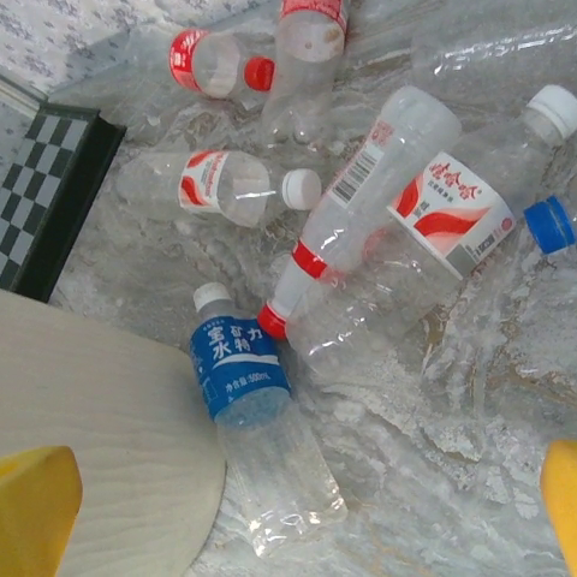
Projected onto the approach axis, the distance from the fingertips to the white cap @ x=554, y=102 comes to 22.5 cm.
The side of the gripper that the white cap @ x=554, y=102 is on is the right.
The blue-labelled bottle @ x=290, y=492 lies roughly 27.5 cm from the fingertips.
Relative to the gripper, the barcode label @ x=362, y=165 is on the right.
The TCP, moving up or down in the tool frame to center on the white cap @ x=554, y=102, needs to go 5.4 cm up.
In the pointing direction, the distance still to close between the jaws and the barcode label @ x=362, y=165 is 25.7 cm.
